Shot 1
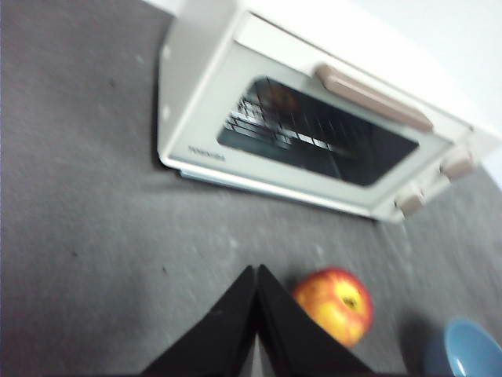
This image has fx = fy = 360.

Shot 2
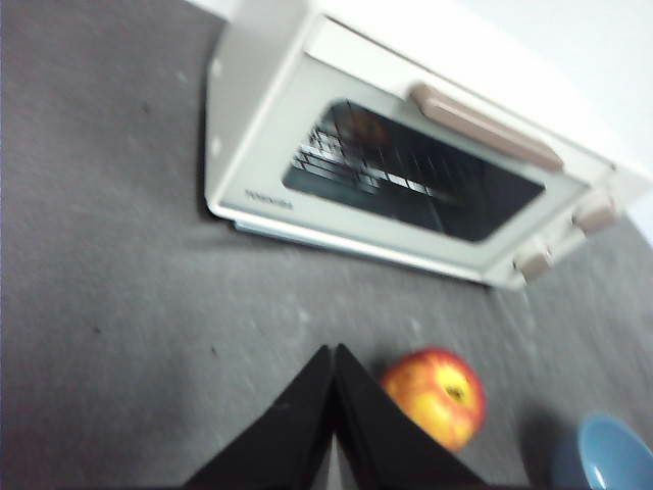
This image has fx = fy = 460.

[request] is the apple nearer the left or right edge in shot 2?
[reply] Right
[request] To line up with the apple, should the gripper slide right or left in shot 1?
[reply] Right
